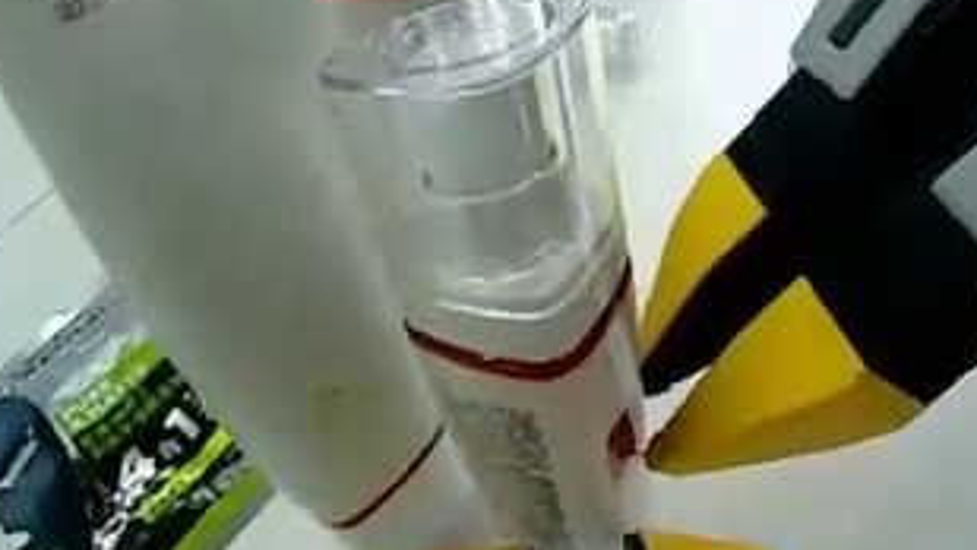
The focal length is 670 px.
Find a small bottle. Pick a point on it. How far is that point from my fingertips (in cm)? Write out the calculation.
Where the fingertips would meet: pixel (558, 489), depth ≈ 12.4 cm
Small bottle: pixel (472, 105), depth ≈ 6.9 cm
Ahead = object depth − fingertip depth = 6.9 − 12.4 = -5.5 cm
Right of the fingertips ≈ -0.8 cm
Down from the fingertips ≈ -6.3 cm
Distance = √(ahead² + right² + down²) = √((-5.5)² + (-0.8)² + (-6.3)²) = 8.4 cm
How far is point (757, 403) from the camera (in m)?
0.095
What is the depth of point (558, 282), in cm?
8.3
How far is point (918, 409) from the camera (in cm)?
8.5
